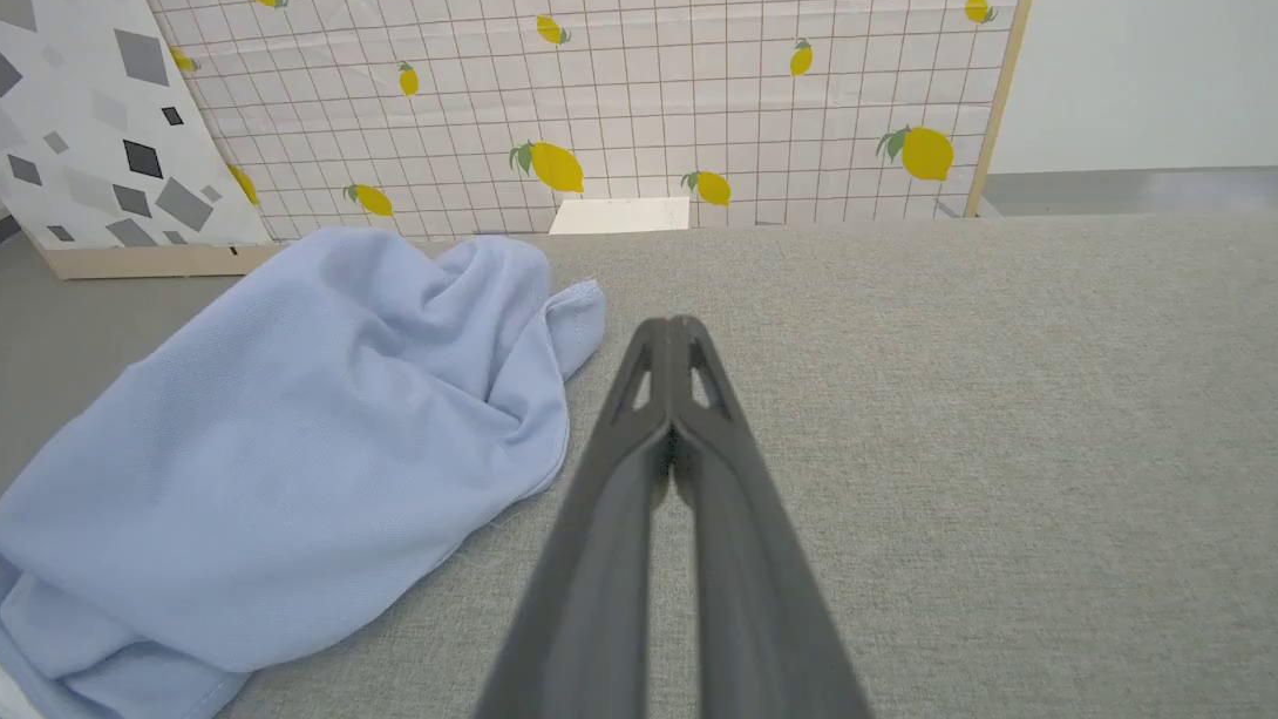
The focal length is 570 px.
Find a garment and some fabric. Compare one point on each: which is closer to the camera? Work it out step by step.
Garment: at (292, 458), depth ≈ 21.4 cm
Fabric: at (1068, 401), depth ≈ 27.0 cm
Depths: 21.4 < 27.0
Closer: garment
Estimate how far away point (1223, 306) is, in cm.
32.0
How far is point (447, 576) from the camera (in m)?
0.23
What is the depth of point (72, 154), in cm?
99.9
